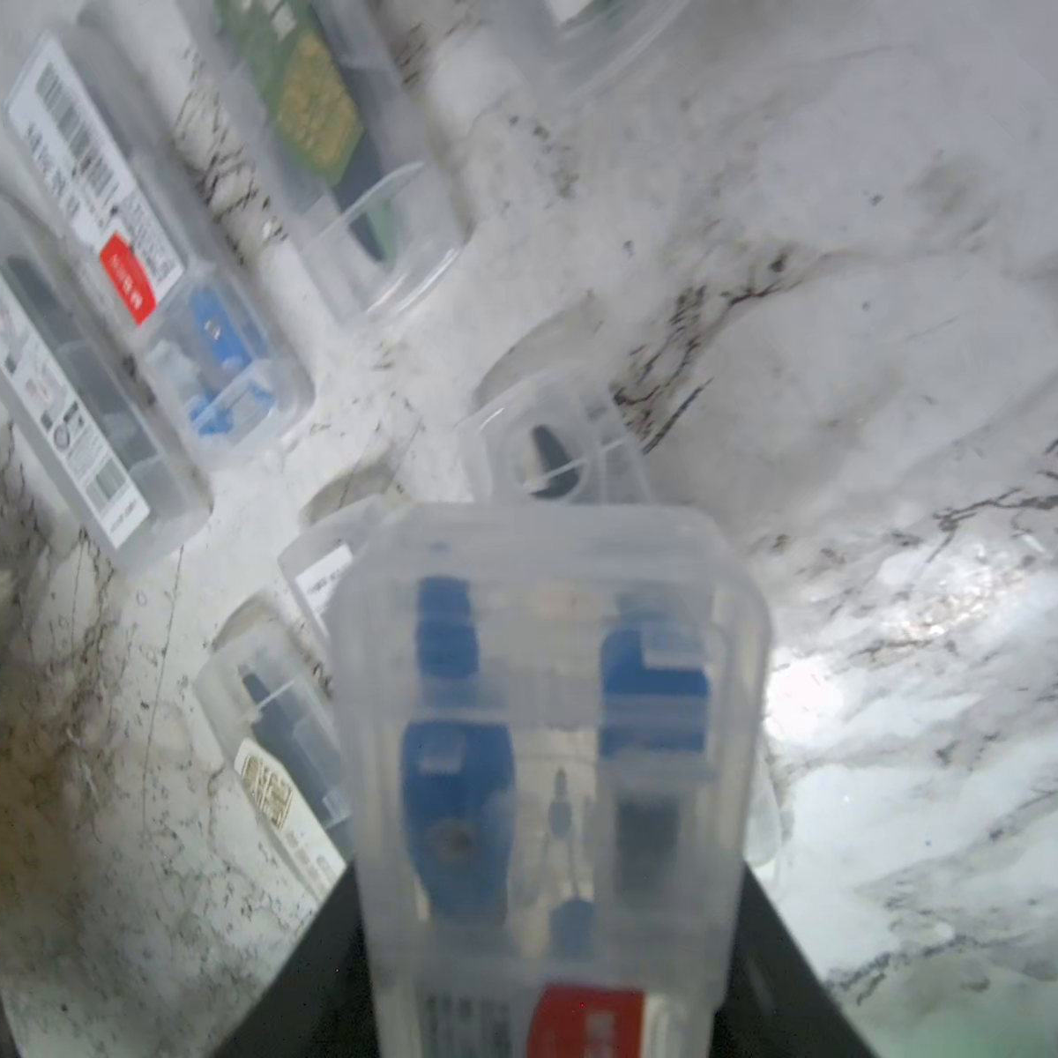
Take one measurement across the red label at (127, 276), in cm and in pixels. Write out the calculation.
Actual span ~ 2.4 cm
Edge pixels: (108, 241), (149, 315)
Apparent span = sqrt((149 - 108)**2 + (315 - 241)**2) = 85 px
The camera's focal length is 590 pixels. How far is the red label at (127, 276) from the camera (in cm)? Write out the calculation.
Depth = focal length * actual span / apparent span = 590 * 2.4 / 85 = 16.7 cm
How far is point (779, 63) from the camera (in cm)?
12.7
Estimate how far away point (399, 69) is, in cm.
15.4
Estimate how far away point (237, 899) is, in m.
0.25
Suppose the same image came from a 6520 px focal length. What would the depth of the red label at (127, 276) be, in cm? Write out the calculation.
Depth = focal length * actual span / apparent span = 6520 * 2.4 / 85 = 184.1 cm
